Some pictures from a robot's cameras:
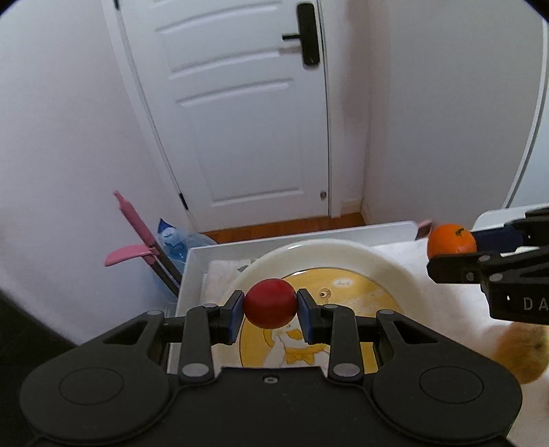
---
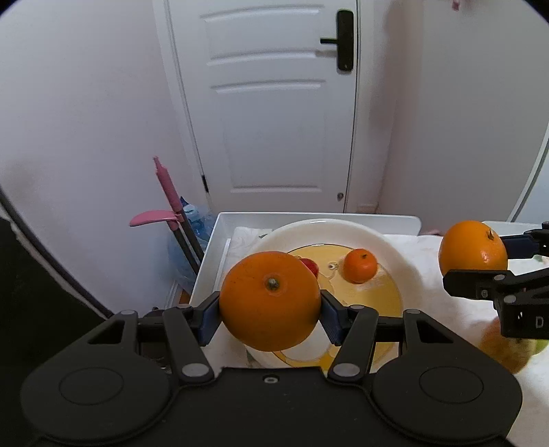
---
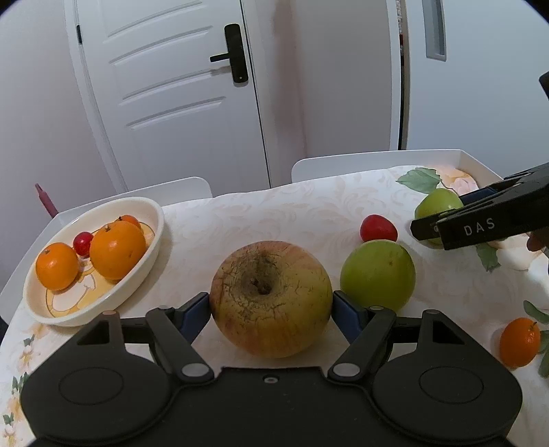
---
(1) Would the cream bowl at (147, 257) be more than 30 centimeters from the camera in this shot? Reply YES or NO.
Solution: NO
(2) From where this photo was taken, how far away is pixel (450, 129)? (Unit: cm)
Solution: Its depth is about 35.0 centimeters.
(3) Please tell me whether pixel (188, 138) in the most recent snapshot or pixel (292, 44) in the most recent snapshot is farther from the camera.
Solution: The farther one is pixel (188, 138) in the most recent snapshot.
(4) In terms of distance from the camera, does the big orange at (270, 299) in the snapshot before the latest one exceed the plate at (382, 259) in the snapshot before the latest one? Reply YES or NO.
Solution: NO
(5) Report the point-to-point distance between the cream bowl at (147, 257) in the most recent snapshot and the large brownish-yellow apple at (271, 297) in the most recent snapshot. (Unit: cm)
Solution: 13.3 centimeters
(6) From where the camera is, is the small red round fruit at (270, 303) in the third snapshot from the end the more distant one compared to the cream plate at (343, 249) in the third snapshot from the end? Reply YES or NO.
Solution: NO
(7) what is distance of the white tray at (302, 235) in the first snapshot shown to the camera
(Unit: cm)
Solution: Around 27.3 centimeters.
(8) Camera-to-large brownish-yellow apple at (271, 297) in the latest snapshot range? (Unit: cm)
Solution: Its depth is about 12.2 centimeters.
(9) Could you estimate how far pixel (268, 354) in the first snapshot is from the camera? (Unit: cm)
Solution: Roughly 21.7 centimeters from the viewpoint.
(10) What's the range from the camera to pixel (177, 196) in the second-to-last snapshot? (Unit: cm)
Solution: It's 43.6 centimeters away.
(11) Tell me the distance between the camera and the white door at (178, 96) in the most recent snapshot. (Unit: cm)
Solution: Roughly 94.6 centimeters from the viewpoint.
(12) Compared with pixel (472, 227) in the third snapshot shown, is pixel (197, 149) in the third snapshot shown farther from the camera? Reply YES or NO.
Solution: YES
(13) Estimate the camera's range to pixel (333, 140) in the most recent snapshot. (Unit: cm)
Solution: Roughly 68.0 centimeters from the viewpoint.
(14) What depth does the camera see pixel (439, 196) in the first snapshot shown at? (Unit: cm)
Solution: About 59.7 centimeters.
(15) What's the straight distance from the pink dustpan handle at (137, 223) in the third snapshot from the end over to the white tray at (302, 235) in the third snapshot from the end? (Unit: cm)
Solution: Close to 26.2 centimeters.
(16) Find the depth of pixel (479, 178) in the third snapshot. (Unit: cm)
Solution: Roughly 26.6 centimeters from the viewpoint.
